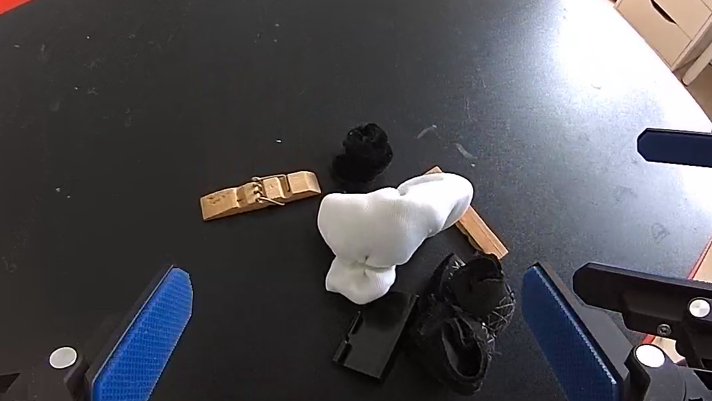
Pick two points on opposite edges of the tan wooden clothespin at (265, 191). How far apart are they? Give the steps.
Actual size ~ 5.9 cm
Edges: (200, 206), (317, 181)
Size in the image = sqrt((317 - 200)**2 + (206 - 181)**2) = 120 px
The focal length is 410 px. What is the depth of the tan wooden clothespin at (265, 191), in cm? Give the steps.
Depth = focal length * actual size / size in the image = 410 * 5.9 / 120 = 20.2 cm
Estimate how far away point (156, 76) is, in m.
0.23
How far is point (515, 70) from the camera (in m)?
0.28
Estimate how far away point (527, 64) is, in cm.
28.9
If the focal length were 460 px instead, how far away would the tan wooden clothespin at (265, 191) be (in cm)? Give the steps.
Depth = focal length * actual size / size in the image = 460 * 5.9 / 120 = 22.6 cm
